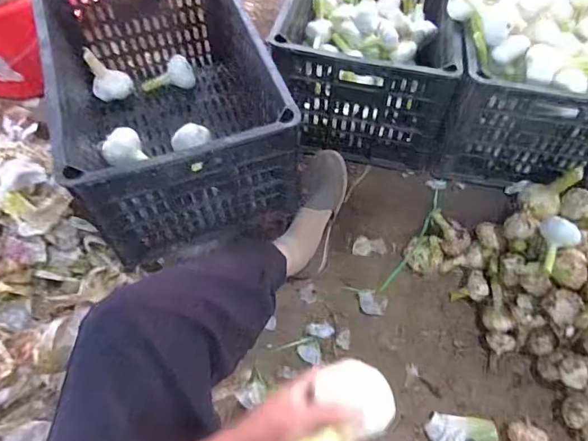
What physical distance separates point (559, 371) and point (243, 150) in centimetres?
59.9

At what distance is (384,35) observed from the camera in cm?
81.4

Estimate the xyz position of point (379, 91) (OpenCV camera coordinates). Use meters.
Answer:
(0.140, -0.209, 0.684)

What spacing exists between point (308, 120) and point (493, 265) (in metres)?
0.42

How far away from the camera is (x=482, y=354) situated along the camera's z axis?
28.89 inches

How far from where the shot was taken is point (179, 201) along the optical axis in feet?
2.06

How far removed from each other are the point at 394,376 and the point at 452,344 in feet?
0.41

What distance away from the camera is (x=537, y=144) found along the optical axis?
69.7 cm

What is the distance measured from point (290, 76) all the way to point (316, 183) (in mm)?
188

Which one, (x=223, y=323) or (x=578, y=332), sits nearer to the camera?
(x=223, y=323)

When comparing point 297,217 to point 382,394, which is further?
point 297,217

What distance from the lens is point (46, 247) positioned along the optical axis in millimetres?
681

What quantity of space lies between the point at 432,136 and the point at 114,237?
1.720 feet

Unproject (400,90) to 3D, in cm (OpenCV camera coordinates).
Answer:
(17.0, -20.8, 66.9)

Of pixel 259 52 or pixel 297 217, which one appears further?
pixel 297 217

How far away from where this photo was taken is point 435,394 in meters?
0.70

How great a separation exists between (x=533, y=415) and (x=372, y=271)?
1.162ft

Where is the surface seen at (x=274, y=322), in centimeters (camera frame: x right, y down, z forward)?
(-3.1, 17.6, 76.1)

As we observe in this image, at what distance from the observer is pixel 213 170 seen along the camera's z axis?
59.4 cm

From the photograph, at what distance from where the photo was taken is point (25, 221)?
2.130 ft

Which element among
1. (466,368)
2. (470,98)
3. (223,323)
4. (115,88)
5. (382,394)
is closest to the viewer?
(382,394)

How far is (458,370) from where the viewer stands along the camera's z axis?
2.376 feet

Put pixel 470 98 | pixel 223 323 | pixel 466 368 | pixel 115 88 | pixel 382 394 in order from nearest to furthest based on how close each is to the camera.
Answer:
pixel 382 394
pixel 223 323
pixel 470 98
pixel 466 368
pixel 115 88
